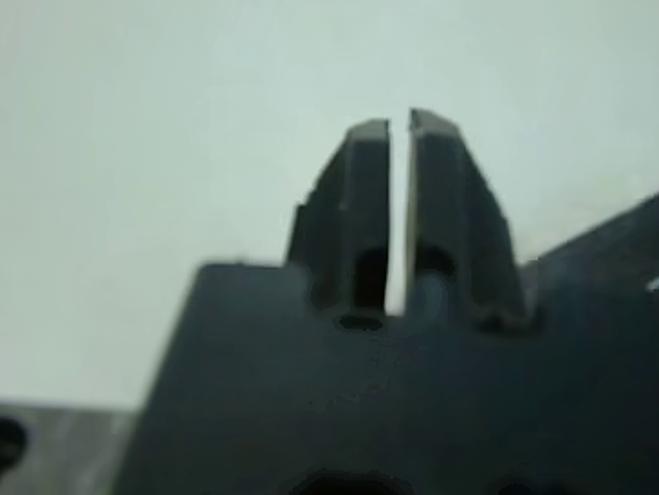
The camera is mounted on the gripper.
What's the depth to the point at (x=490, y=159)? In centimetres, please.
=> Depth: 16.2 centimetres.
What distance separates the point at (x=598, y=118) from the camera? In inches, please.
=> 6.6 inches.
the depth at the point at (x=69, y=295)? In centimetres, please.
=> I'd say 15.1 centimetres.
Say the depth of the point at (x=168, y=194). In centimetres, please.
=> I'd say 16.6 centimetres.
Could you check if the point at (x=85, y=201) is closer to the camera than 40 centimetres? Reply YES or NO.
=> YES
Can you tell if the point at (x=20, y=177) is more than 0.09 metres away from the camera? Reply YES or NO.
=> YES
